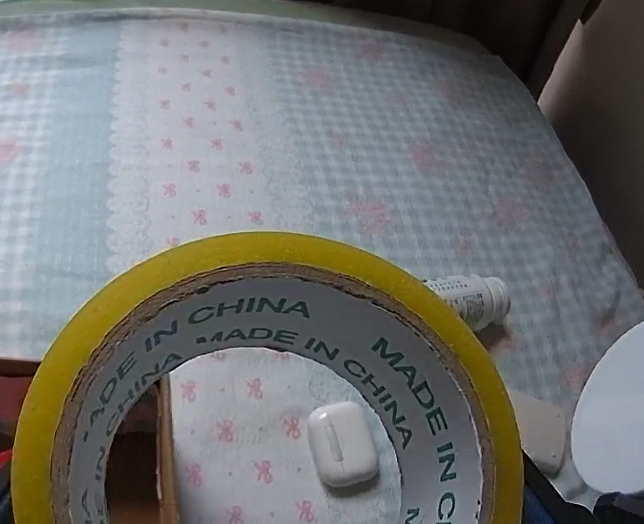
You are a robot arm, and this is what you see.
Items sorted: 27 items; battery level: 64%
Which is at a greater distance from the camera, the spot at pixel (x=144, y=26) or the yellow tape roll at (x=269, y=482)? -> The spot at pixel (x=144, y=26)
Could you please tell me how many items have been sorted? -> 27 items
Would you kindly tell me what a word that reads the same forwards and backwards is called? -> It is called a palindrome.
What's the camera depth reading for the spot at pixel (x=154, y=36)? Roughly is fine. -> 566 mm
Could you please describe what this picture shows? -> A large roll of tape is held up close to the camera above a surface covered with a patterned cloth, where a small white case, a white bottle and a few other items are lying.
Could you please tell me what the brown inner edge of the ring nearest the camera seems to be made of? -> It seems to be made of cardboard.
Which is closer to the camera if you compare the spot at pixel (x=497, y=87) and the spot at pixel (x=360, y=521)? -> The spot at pixel (x=360, y=521)
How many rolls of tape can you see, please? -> There is one roll of tape.
Seen from the camera, which is farther off, the spot at pixel (x=107, y=180) or the spot at pixel (x=126, y=334)? -> The spot at pixel (x=107, y=180)
